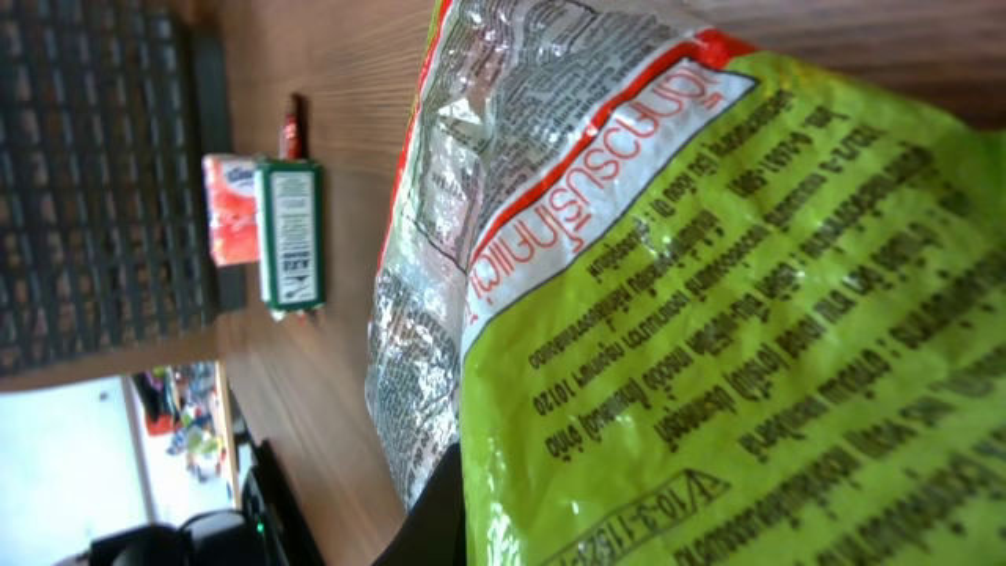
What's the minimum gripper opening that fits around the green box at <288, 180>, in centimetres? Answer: Just about 3.6 centimetres.
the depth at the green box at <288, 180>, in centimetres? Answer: Looks like 29.7 centimetres.
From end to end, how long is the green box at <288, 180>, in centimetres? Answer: Around 9.2 centimetres, longest side.
